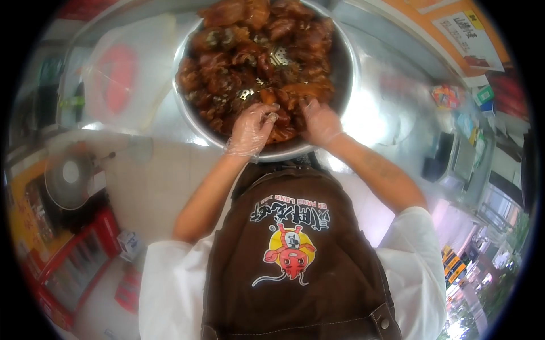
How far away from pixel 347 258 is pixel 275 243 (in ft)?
0.352

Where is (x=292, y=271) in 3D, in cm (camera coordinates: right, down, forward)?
(3.1, 13.1, 20.6)

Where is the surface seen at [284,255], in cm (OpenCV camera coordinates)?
(2.0, 11.6, 22.6)

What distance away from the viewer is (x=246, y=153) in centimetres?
37.6

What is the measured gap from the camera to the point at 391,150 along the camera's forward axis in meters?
0.637

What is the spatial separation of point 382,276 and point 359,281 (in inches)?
1.43

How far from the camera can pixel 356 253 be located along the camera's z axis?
0.213 m

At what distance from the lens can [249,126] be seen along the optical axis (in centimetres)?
36.7

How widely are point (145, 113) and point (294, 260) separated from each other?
0.811 m

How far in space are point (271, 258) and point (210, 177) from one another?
0.228 meters

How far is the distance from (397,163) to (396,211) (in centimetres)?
47.2

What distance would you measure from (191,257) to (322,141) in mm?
363

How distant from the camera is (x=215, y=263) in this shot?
0.206 m

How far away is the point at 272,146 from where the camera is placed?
59.0 centimetres

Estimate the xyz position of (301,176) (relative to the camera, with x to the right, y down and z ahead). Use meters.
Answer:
(0.067, 0.007, 0.363)

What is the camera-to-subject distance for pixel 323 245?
24.2 cm

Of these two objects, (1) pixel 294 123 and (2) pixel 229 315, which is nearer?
(2) pixel 229 315

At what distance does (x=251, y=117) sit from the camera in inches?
14.46

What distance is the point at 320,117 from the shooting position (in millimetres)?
413

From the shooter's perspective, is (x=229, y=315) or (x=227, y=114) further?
(x=227, y=114)
